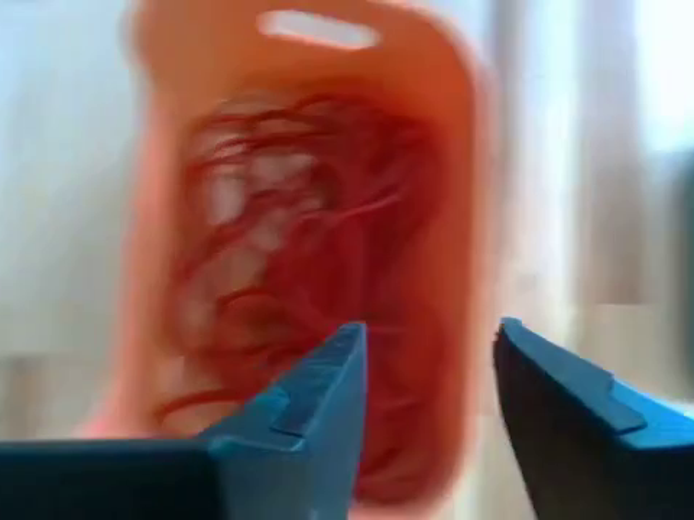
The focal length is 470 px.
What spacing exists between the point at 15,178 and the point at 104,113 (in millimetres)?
38

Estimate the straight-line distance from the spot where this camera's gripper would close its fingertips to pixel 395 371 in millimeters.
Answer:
45

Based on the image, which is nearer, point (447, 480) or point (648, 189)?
point (447, 480)

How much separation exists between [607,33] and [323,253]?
0.183 meters

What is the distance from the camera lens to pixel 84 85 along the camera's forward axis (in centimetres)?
18.1

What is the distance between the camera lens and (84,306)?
17.5 cm

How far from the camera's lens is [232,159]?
179 millimetres

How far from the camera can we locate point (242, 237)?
0.583 ft

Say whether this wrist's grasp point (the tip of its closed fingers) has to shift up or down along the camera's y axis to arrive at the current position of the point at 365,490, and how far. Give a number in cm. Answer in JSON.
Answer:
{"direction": "down", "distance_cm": 4.9}

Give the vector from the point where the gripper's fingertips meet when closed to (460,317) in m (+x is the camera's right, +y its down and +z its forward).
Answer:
(0.014, -0.001, 0.035)

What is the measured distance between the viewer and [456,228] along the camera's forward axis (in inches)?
5.88

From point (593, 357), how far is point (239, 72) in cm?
18.8

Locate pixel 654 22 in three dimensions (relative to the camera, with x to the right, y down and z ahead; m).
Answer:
(0.155, -0.120, 0.222)

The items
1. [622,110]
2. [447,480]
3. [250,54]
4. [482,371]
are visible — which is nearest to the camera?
[447,480]

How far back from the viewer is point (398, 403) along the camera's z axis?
0.476 ft

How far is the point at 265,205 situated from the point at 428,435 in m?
0.098

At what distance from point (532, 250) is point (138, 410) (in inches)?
6.58

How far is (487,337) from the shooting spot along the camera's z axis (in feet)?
0.643

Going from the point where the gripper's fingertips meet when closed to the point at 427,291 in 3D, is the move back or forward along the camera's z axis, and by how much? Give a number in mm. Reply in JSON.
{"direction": "forward", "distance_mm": 48}

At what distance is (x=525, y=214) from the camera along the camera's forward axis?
0.666 feet

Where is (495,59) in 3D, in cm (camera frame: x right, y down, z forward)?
(6.7, -9.1, 20.7)

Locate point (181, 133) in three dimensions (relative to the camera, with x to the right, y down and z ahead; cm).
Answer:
(-5.9, -4.6, 17.6)

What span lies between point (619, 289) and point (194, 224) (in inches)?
7.31

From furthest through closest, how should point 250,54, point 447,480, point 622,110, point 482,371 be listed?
point 622,110, point 482,371, point 250,54, point 447,480

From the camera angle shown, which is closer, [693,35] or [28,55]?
[28,55]

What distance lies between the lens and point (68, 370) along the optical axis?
0.565 ft

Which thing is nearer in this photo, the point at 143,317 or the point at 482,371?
the point at 143,317
